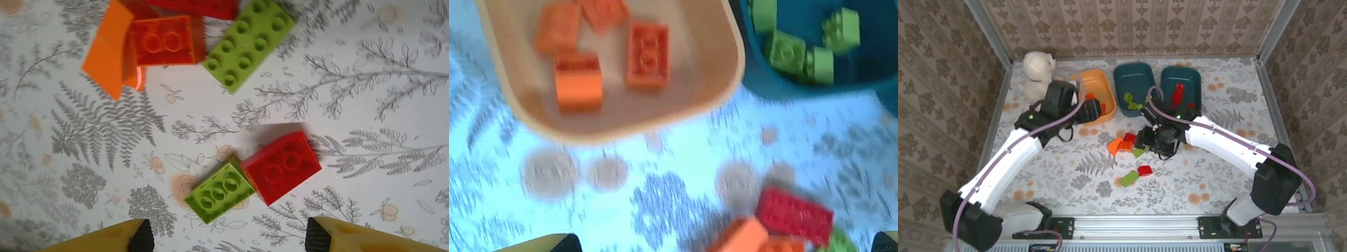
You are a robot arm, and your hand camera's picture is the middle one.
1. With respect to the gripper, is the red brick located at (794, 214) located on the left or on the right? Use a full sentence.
In this image, the red brick located at (794, 214) sits on the gripper's right.
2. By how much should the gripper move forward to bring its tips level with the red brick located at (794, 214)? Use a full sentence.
The remaining forward travel before the fingers are even with the red brick located at (794, 214) is 18.1 cm.
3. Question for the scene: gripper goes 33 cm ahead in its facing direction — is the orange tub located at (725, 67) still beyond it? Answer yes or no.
no
